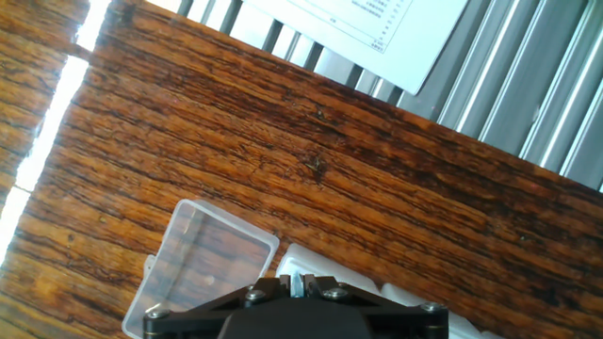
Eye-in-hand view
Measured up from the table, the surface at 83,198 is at 0.0 cm.
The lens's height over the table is 37.7 cm.
